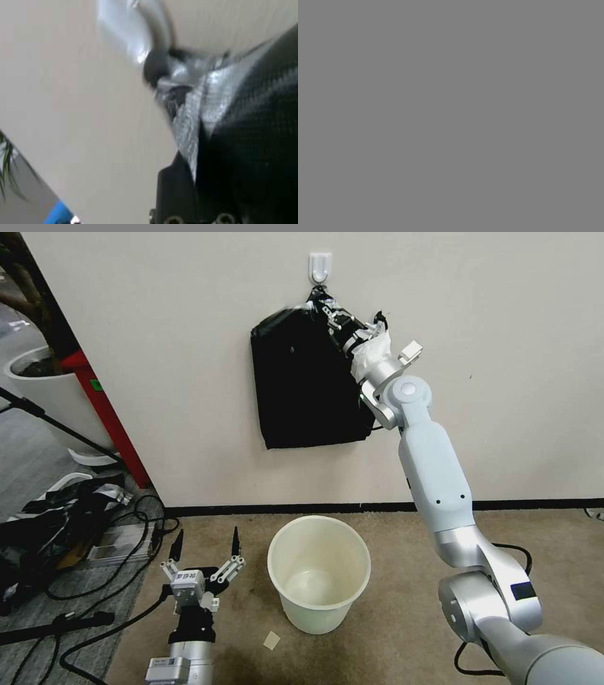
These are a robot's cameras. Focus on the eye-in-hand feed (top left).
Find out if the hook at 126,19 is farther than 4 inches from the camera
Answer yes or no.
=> yes
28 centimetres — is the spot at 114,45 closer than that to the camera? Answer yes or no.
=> yes
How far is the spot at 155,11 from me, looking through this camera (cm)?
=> 13.4 centimetres, roughly.
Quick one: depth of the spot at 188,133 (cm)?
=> It's roughly 11.4 centimetres from the lens.
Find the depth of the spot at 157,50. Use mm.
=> I'd estimate 138 millimetres.
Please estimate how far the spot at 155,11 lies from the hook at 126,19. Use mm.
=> Somewhere around 19 millimetres.
